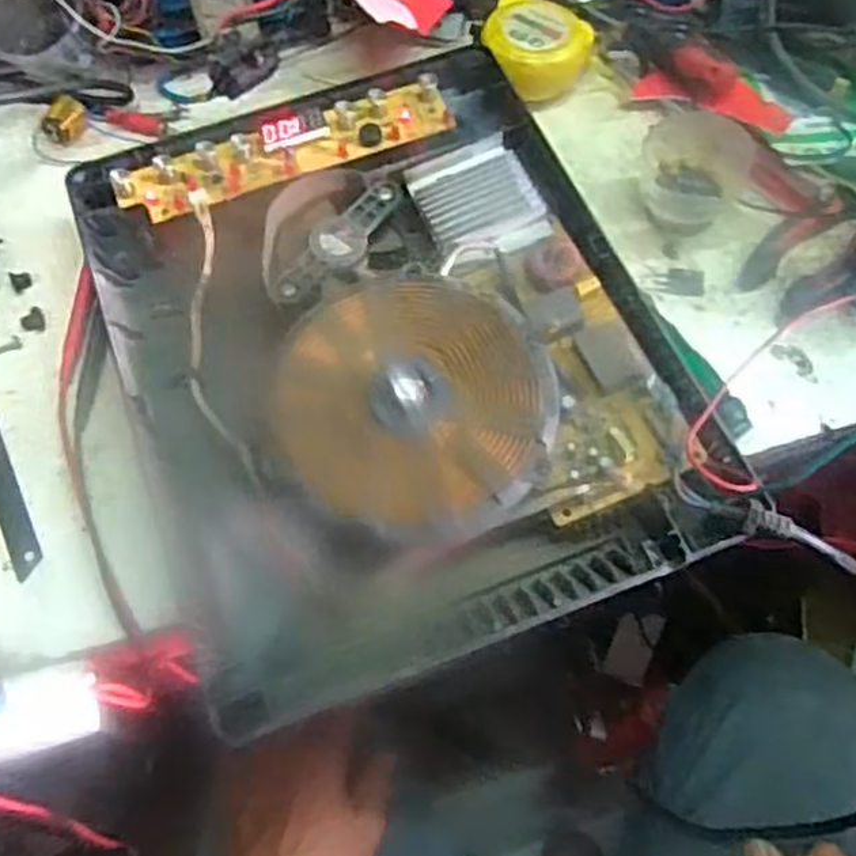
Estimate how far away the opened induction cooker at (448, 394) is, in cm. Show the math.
Opposite edges: (312, 94), (484, 654)
Physical span ~ 31.5 cm
Span in pixels = sqrt((484 - 312)**2 + (654 - 94)**2) = 586 px
Focal length ~ 870 px
Depth = focal length * physical span / span in pixels = 870 * 31.5 / 586 = 46.8 cm
